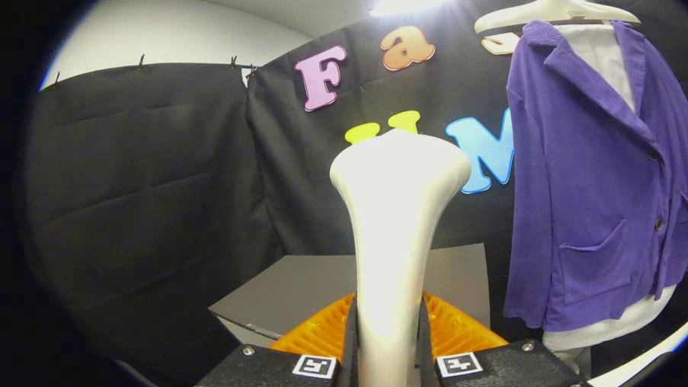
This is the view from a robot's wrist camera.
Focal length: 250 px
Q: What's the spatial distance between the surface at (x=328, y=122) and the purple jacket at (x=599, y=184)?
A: 39 in
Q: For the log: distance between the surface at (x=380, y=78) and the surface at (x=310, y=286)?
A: 35 in
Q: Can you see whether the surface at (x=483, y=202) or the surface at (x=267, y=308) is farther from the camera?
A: the surface at (x=483, y=202)
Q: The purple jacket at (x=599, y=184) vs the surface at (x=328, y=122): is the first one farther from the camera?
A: no
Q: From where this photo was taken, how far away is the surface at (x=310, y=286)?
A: 19 in
